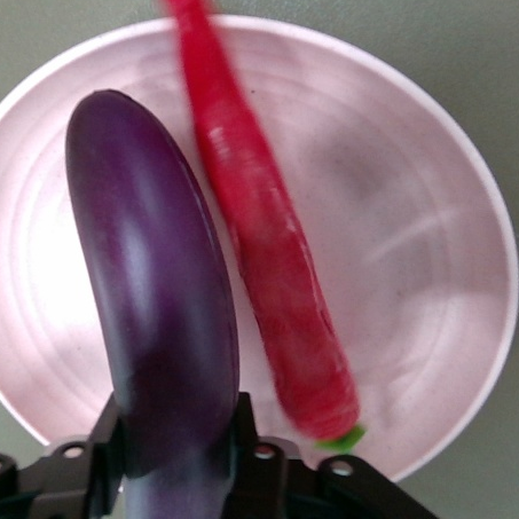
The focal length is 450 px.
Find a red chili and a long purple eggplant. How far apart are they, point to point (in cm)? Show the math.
Red chili: pixel (314, 384), depth ≈ 14.8 cm
Long purple eggplant: pixel (156, 267), depth ≈ 10.2 cm
Offset in the image plane ≈ 6.3 cm
Depth offset = 14.8 - 10.2 = 4.6 cm
Distance = sqrt(offset in the image plane^2 + depth offset^2) = sqrt(6.3^2 + 4.6^2) = 7.8 cm
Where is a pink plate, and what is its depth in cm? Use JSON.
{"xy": [401, 209], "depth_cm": 15.0}
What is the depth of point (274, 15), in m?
0.138
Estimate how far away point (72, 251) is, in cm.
17.5
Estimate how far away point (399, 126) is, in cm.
13.5
